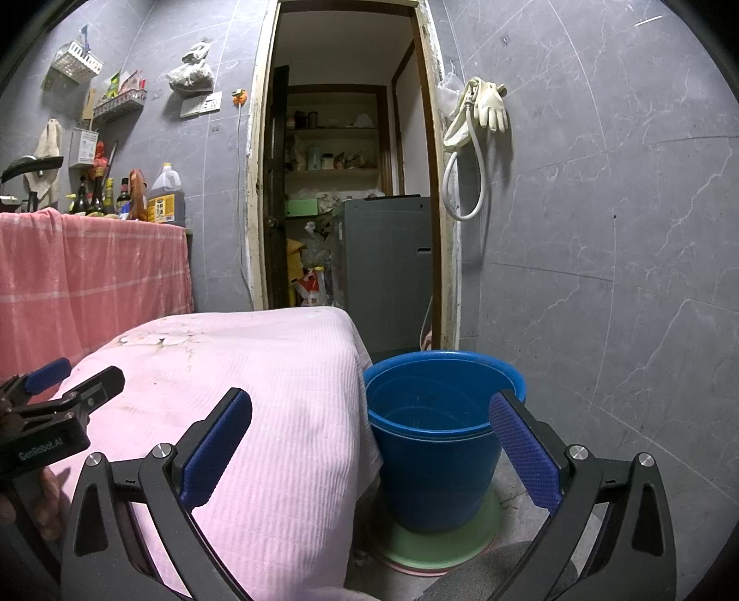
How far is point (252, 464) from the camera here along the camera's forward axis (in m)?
0.170

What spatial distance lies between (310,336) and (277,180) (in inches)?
61.97

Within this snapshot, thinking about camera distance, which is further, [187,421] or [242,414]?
[187,421]

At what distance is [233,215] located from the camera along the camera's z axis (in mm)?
853

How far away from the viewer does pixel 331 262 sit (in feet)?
5.875

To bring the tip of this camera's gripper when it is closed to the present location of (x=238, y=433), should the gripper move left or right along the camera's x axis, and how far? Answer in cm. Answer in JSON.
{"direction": "left", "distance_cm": 5.1}

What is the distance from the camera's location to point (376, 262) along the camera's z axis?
52.50 inches

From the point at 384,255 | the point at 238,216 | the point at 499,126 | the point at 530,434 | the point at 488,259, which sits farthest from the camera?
the point at 384,255

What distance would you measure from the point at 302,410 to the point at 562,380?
705 millimetres

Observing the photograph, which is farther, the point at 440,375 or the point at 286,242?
the point at 286,242

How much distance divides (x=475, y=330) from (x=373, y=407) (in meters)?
0.749

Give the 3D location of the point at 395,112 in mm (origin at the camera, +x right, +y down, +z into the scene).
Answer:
(228, -1555, 1856)

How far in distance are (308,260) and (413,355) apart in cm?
151.1

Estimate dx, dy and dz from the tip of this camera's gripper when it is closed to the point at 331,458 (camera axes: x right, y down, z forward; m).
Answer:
(-0.031, 0.088, 0.083)

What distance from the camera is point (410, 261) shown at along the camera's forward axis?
1375mm

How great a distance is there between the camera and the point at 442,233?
1026 millimetres

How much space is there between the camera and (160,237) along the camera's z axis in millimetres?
596

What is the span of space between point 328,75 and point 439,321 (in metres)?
2.114

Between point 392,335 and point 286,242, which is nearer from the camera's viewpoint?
point 392,335

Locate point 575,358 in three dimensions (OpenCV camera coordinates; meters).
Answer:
(0.533, 0.127, 0.575)

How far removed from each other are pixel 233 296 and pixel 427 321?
0.933 metres

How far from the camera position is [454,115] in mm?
808

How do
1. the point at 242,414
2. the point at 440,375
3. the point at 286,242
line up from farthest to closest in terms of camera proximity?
the point at 286,242 > the point at 440,375 > the point at 242,414

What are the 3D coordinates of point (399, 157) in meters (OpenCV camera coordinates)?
(0.245, -1.145, 1.927)

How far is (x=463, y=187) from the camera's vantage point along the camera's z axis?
37.25 inches

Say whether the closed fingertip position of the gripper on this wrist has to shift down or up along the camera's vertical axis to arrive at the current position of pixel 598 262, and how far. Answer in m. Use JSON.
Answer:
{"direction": "up", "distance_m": 0.141}

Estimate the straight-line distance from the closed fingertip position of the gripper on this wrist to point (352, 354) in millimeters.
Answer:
218
